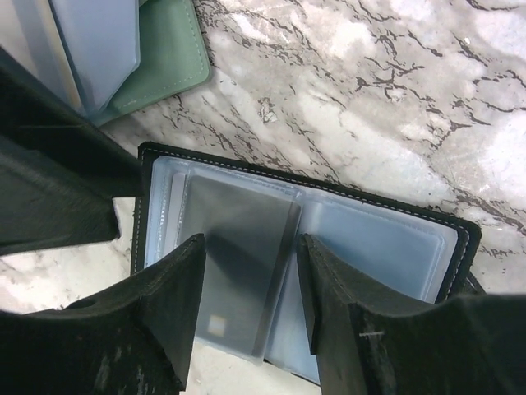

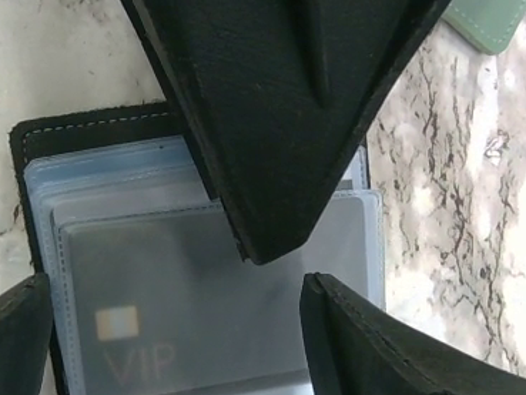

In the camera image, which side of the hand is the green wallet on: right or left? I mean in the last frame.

Right.

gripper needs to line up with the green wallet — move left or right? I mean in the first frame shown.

Left.

